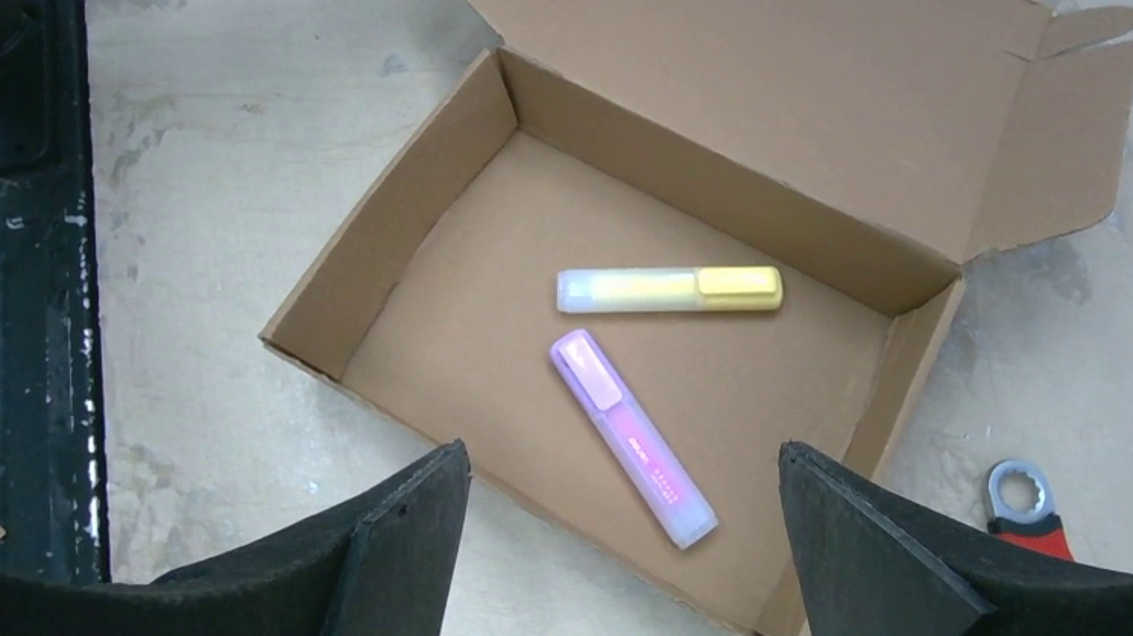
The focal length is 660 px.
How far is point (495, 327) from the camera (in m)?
0.349
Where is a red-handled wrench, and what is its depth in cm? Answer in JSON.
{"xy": [1030, 528], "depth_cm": 31.0}
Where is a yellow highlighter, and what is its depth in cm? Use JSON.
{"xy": [628, 289], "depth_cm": 34.3}
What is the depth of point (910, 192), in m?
0.321
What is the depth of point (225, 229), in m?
0.367
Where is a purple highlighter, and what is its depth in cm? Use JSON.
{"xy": [672, 495], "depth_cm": 30.7}
